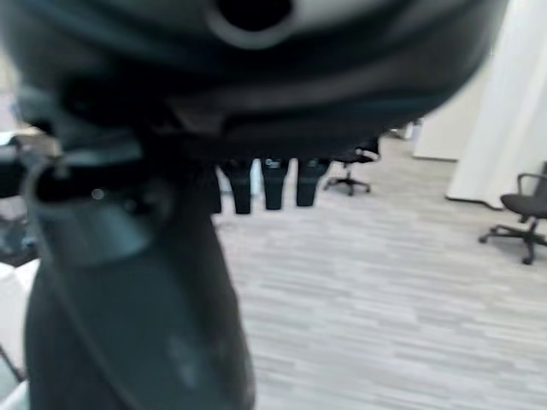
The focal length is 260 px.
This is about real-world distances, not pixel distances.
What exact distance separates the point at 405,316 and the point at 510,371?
45.2 cm

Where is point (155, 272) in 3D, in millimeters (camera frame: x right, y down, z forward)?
(-32, 16, 70)

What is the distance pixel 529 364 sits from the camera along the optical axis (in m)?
1.143

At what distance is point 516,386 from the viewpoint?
41.31 inches

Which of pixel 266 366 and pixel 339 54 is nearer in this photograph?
pixel 339 54

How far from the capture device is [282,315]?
4.426 feet

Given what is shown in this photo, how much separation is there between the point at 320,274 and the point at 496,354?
0.910m

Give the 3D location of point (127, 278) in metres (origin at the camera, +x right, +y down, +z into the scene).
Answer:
(-0.038, 0.017, 0.068)

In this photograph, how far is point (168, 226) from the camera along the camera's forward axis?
0.234 feet

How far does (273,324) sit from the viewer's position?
129.4 cm

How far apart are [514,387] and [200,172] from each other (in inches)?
62.62

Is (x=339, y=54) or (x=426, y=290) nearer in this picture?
(x=339, y=54)

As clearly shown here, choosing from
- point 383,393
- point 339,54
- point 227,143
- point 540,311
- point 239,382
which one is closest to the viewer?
point 339,54

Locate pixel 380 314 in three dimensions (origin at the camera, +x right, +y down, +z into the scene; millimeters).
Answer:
(580, 541, 1389)

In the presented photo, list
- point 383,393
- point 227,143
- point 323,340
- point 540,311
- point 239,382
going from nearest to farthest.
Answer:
1. point 227,143
2. point 239,382
3. point 383,393
4. point 323,340
5. point 540,311

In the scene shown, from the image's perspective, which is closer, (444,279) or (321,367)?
(321,367)

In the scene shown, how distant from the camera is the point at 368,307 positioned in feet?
4.714

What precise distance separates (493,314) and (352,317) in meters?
0.801

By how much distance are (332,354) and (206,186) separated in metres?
1.286

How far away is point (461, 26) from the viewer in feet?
0.146

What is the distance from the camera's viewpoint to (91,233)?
0.064 meters

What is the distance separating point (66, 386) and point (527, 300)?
7.285 feet

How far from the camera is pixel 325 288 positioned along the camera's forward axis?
5.089 ft
